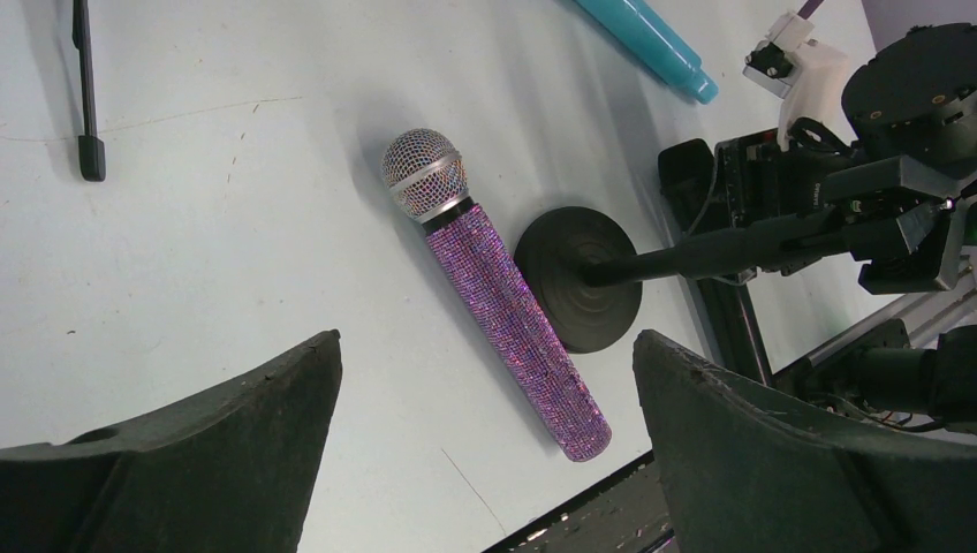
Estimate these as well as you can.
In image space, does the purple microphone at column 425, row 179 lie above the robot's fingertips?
Yes
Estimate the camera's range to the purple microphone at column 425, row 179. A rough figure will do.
0.28 meters
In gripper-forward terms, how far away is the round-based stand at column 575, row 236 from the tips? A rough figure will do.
0.17 meters
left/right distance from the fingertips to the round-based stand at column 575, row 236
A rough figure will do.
0.06 meters to the right
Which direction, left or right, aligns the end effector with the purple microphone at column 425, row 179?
Left
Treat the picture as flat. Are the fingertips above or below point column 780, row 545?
Above
